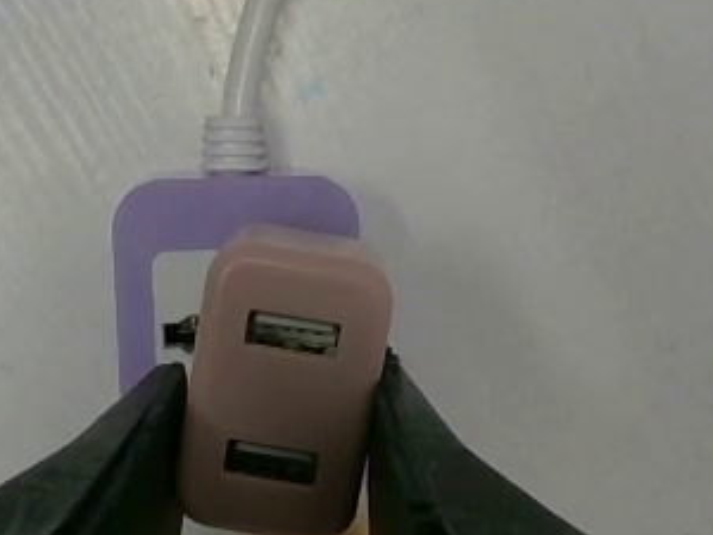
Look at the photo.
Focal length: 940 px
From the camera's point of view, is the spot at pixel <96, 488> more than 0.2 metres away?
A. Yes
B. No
B
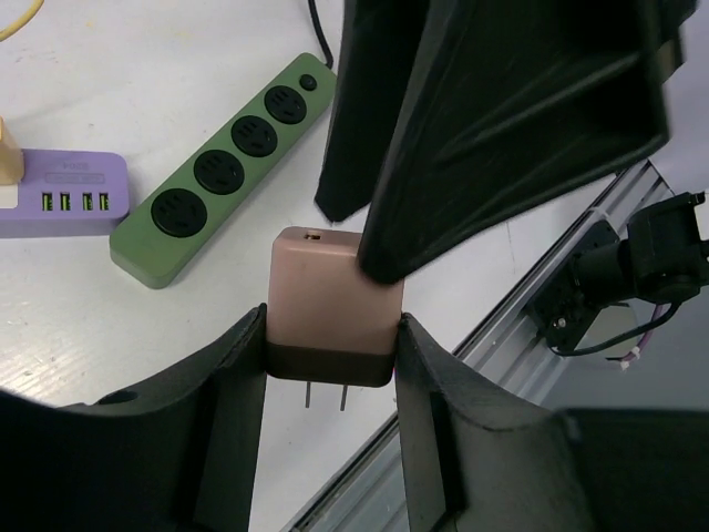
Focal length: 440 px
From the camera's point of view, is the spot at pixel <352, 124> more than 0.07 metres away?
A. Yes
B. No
A
